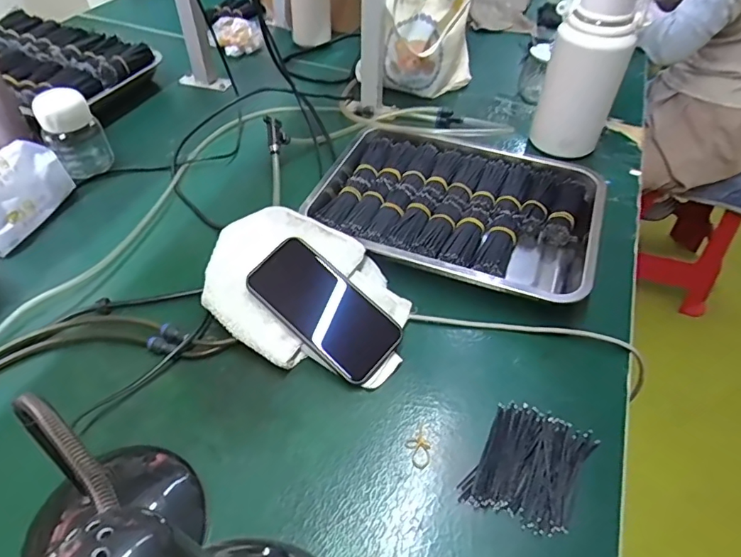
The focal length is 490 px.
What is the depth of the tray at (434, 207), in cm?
64.5
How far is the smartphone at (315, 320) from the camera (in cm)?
51.2
